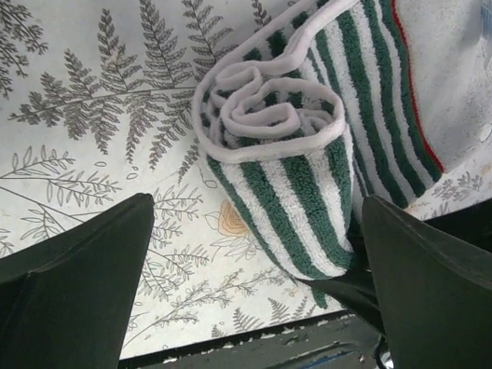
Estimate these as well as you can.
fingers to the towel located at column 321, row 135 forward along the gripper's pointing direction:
2.2 centimetres
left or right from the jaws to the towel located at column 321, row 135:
Right
